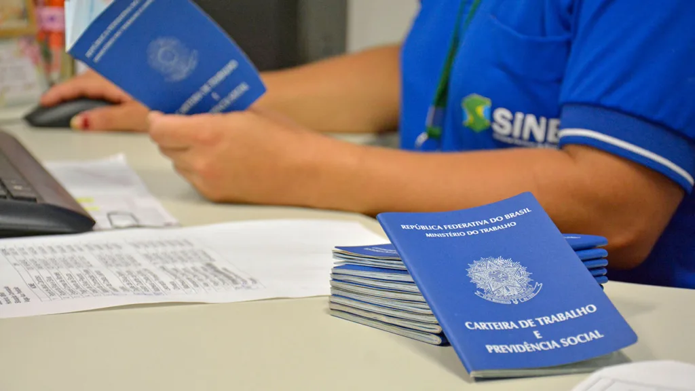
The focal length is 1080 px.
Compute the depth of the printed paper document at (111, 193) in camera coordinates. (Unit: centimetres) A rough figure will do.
88 cm.

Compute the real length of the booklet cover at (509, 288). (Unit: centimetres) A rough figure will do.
16 cm.

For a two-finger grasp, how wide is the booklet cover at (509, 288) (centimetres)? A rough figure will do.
10 cm.

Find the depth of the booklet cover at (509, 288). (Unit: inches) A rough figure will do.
25 in.

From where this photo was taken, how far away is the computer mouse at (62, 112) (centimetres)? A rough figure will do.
112 cm.

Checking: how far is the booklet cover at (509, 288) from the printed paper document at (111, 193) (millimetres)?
379 mm.

